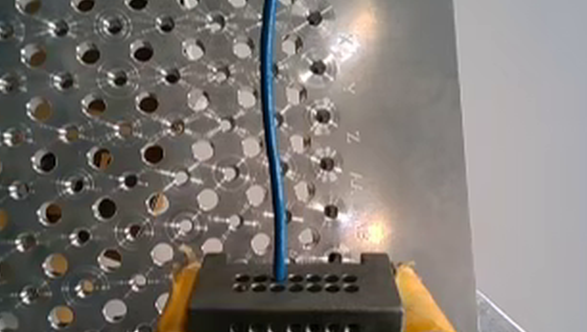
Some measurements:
> Distance of pixel (238, 154) from the lens?
~9.2 in
> What's the camera's distance to pixel (64, 106)?
~8.8 in
> How far is pixel (68, 265) from where the picture was taken?
~8.7 in
> Is pixel (501, 288) at less than 7.6 in from the camera?
no
> Roughly how far is pixel (64, 106) from pixel (501, 288) in the actual scene?
~8.2 in
